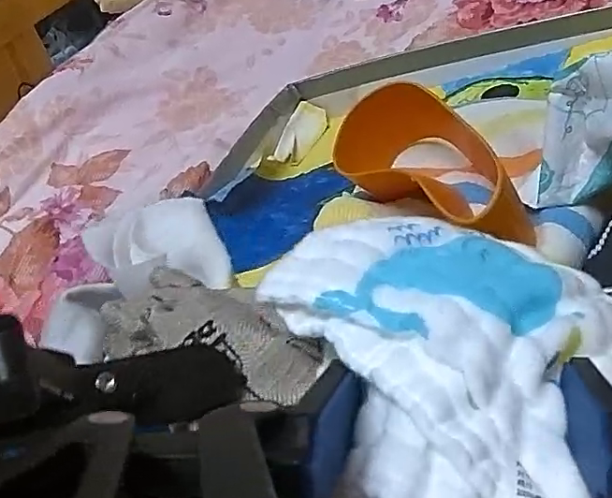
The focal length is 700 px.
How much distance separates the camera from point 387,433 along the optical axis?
0.126 m

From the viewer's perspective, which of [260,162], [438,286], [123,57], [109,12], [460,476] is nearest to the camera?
[460,476]

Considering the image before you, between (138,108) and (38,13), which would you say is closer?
(138,108)

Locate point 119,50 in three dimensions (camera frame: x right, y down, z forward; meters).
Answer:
(-0.169, -0.169, 0.578)

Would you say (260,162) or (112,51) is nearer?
(260,162)

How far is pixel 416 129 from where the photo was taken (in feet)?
0.908

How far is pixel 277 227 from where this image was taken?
0.406m

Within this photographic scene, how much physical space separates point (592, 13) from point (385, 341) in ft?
1.097

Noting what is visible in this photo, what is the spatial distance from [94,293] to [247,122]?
0.257 metres

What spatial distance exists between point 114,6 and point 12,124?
352 millimetres

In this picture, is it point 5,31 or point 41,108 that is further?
point 5,31

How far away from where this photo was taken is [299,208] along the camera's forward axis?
0.415 m

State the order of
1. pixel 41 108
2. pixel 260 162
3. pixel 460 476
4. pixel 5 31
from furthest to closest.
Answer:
pixel 5 31, pixel 41 108, pixel 260 162, pixel 460 476

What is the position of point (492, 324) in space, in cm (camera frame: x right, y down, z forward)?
(3.7, 1.5, 13.6)

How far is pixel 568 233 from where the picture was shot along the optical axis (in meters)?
0.243

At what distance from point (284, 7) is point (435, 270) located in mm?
545

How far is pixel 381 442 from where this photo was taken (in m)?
0.125

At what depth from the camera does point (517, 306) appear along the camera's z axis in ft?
0.459

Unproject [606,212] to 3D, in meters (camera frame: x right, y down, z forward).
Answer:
(0.116, -0.014, 0.251)

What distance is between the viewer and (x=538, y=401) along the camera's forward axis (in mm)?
126

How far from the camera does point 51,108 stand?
51.5cm

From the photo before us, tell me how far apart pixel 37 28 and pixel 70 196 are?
446 mm
